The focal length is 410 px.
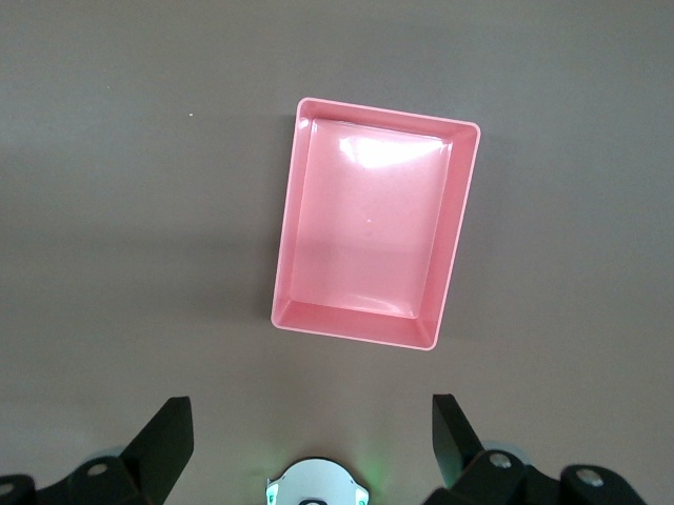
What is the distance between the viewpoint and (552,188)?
2.078 feet

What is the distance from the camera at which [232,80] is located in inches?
24.27

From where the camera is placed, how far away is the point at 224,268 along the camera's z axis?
26.65 inches

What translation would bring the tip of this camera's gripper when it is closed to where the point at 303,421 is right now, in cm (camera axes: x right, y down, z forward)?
(-5.3, 24.1, 56.7)

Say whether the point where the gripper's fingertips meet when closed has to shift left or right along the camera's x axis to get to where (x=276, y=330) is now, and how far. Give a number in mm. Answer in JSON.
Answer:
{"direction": "left", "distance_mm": 97}

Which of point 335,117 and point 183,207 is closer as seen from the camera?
point 335,117

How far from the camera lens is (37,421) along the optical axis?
0.751 m

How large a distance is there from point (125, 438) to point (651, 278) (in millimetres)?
960

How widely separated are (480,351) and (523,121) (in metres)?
0.379

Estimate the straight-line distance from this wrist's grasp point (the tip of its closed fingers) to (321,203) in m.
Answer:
0.506

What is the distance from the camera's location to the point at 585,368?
27.27 inches

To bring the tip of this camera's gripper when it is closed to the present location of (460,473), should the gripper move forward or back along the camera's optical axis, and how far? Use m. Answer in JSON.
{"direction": "back", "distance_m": 0.049}

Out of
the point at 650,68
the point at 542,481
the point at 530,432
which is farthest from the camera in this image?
the point at 530,432

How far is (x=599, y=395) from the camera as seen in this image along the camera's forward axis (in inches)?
27.63

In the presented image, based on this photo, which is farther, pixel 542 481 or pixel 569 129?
pixel 569 129

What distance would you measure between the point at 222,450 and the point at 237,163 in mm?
522

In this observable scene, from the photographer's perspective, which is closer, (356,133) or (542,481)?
(542,481)

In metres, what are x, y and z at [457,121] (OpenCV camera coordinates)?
(0.154, -0.173, 0.528)

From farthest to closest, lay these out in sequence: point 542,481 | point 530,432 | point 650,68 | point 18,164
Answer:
point 530,432 > point 18,164 > point 650,68 > point 542,481

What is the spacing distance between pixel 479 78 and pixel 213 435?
0.753 meters

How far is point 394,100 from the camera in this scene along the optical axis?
614 mm

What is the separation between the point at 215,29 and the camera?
23.72 inches

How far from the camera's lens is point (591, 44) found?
0.589m

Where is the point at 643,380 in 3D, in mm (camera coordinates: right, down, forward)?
(523, 217, 693)

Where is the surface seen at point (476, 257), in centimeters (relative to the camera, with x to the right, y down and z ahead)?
(22.2, 0.5, 65.9)

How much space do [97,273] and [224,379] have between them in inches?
11.15

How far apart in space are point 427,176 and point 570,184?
22.4 centimetres
